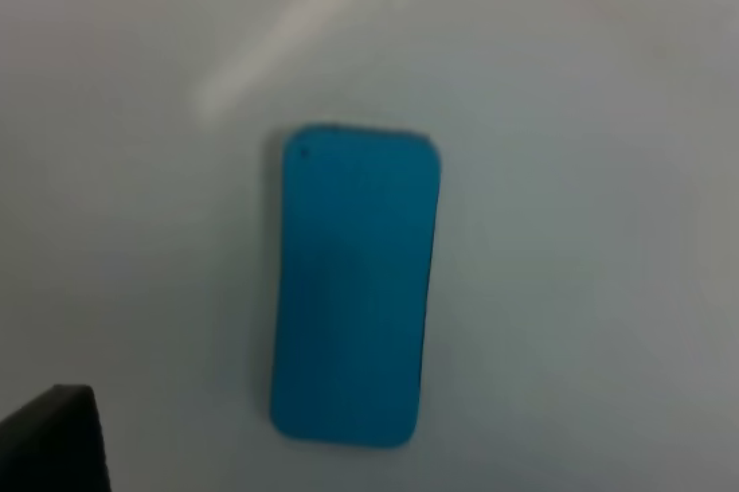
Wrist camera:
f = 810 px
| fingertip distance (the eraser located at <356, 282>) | 14 centimeters. |
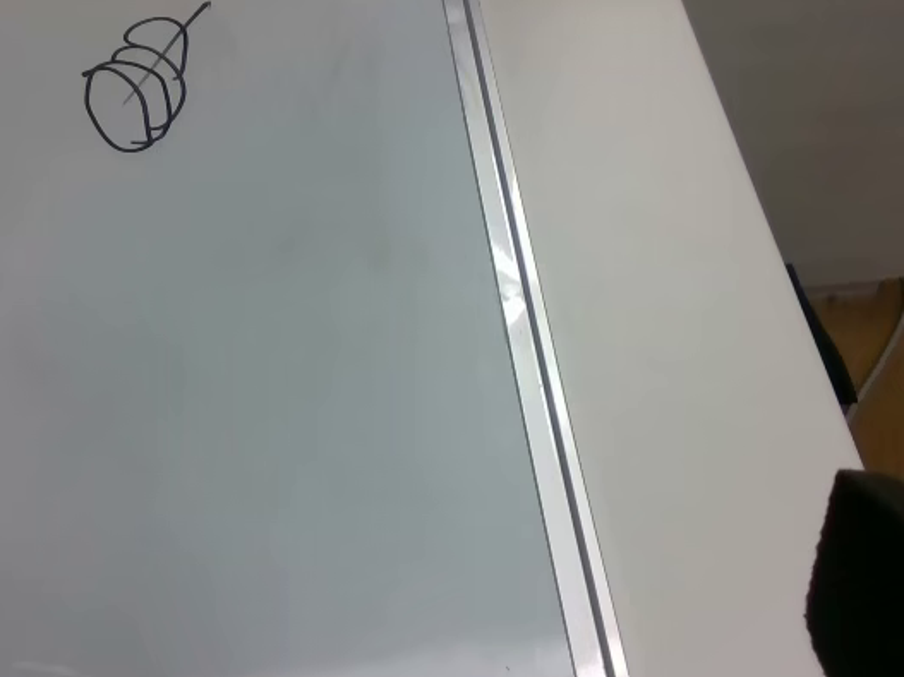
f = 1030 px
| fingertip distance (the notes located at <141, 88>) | 39 centimeters. |
